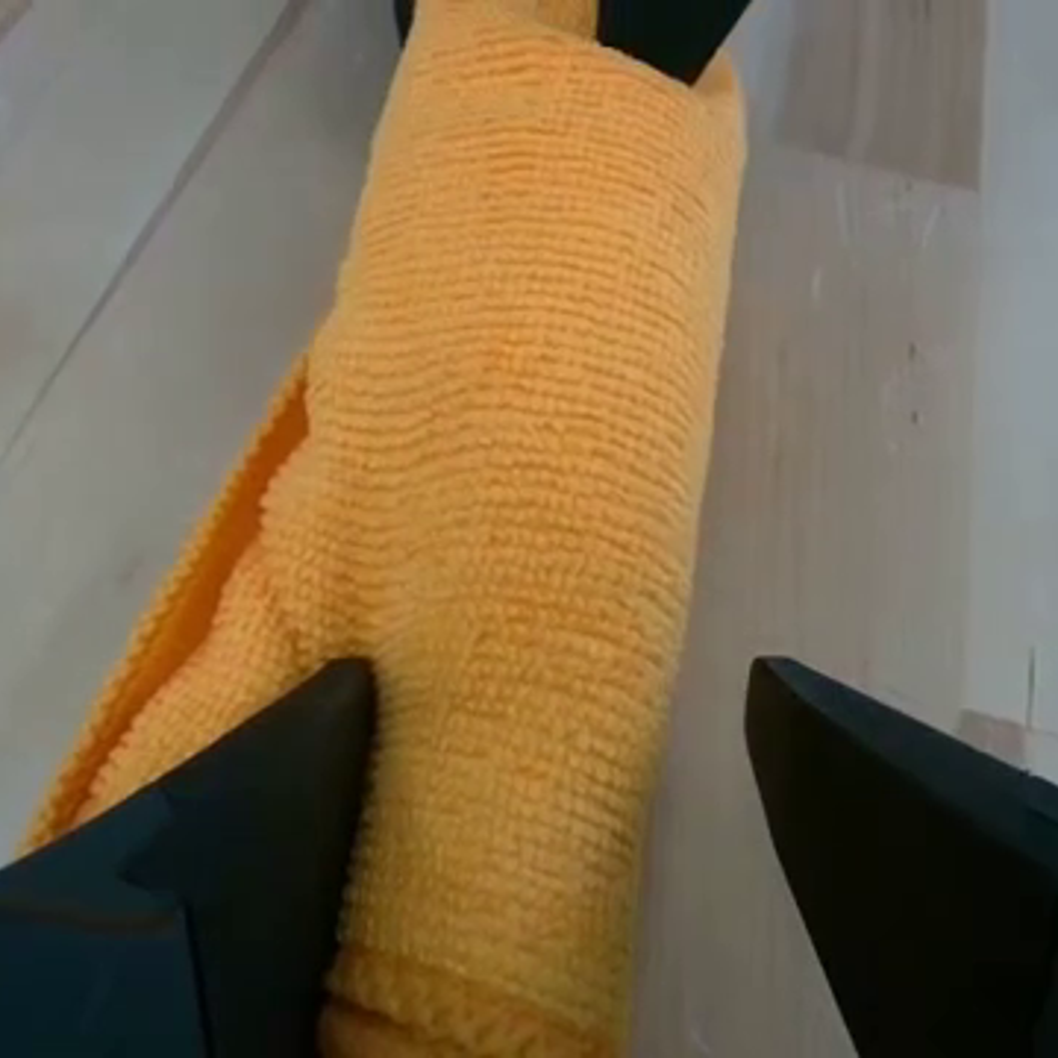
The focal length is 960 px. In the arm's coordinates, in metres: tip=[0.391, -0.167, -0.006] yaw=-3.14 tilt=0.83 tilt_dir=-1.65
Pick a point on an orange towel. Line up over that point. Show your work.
Orange towel: at (445, 533)
Going straight down, the gripper lands at: (552, 704)
Offset right in the picture ≈ -0.013 m
Offset up in the picture ≈ 0.017 m
Picture right, in the arm's axes = (cos(yaw), sin(yaw)) = (cos(-3.14), sin(-3.14)) = (-1.000, -0.002)
Picture up, in the arm's axes = (-sin(yaw), cos(yaw)) = (0.002, -1.000)
Move = offset right × picture right + offset up × picture up = -0.013 × (-1.000, -0.002) + 0.017 × (0.002, -1.000) = (0.013, -0.017) m
New position = tip + move = (0.391, -0.167) + (0.013, -0.017) = (0.404, -0.184) m
Distance to move = √(0.013² + (-0.017)²) = 0.021 m
Already lined up (within 0.02 m)? 0.021 ≥ 0.02, so no
